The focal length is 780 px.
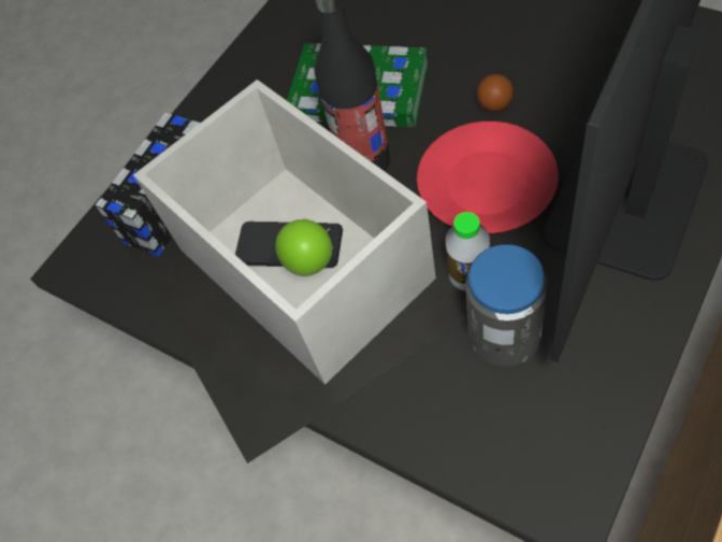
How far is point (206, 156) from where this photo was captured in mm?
1011

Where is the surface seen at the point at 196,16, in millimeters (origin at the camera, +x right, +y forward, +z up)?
(-560, 2671, 863)

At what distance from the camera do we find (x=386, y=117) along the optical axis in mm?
1148

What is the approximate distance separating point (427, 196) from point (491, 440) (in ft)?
1.14

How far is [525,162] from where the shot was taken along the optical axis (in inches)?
42.61

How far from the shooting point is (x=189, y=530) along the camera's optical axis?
1.77 meters

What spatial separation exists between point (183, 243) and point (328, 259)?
198 millimetres

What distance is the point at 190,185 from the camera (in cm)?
102.2

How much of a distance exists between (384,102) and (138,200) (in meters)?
0.38

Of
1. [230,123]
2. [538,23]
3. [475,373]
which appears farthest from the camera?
[538,23]

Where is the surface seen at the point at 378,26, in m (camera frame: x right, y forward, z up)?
(0.029, 1.276, 0.400)

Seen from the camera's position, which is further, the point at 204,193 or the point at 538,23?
the point at 538,23

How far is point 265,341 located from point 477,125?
1.410ft

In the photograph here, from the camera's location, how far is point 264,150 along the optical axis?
3.560 feet

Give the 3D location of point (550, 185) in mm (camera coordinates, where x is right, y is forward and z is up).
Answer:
(256, 1043, 115)

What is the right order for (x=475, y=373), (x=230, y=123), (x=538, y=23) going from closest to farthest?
(x=475, y=373)
(x=230, y=123)
(x=538, y=23)

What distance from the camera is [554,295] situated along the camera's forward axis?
3.214 feet

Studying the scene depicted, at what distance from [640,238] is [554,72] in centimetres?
32.1

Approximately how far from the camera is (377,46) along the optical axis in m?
1.21

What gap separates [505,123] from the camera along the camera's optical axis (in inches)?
43.56

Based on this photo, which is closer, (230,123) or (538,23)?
(230,123)

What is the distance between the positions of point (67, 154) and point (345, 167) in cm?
172.6
